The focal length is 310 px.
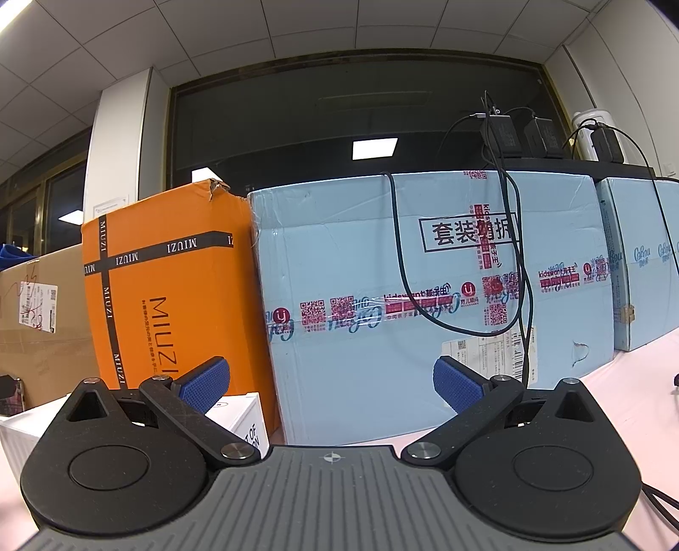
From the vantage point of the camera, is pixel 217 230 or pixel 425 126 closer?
pixel 217 230

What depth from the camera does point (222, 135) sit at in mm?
2817

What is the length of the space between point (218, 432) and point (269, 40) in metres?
2.46

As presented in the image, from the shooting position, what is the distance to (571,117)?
184.8 cm

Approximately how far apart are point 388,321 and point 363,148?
3603mm

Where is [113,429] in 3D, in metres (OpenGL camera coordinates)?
(-0.051, -0.035, -0.057)

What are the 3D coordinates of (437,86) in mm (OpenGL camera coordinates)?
(1014, 1839, -2424)

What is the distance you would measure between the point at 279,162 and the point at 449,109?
1.97 metres

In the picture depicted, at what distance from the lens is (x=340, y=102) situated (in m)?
2.64

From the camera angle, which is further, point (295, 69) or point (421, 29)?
point (295, 69)

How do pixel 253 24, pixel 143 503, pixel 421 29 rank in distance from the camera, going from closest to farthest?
pixel 143 503, pixel 253 24, pixel 421 29

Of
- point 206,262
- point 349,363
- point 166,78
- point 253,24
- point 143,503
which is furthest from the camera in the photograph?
point 166,78

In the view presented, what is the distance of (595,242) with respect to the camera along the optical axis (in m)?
0.32

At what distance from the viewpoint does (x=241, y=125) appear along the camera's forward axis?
8.959 feet

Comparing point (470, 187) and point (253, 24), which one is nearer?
point (470, 187)

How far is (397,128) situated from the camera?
3246 millimetres

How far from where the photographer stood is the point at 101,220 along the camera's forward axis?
29.9 centimetres

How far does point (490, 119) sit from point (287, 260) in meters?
0.33

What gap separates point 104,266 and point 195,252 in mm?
134

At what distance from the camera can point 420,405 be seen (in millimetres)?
311

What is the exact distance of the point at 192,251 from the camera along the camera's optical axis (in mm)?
282

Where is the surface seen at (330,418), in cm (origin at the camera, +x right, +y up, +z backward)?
(0.2, -14.0, -30.7)

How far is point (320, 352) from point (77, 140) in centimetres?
330.7
